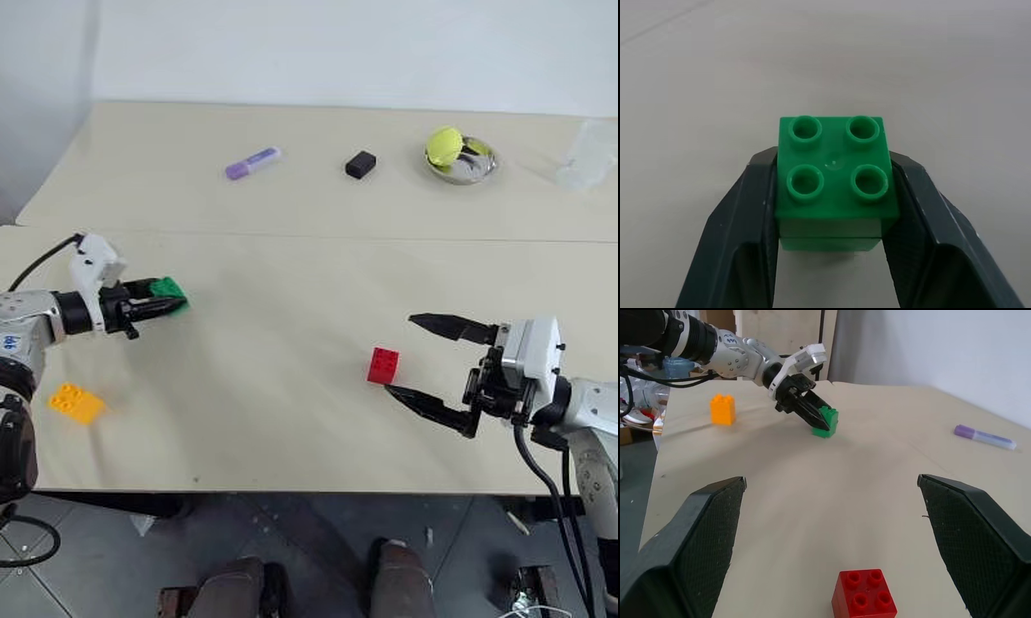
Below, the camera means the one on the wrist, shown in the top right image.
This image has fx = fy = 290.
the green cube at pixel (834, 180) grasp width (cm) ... 3.0
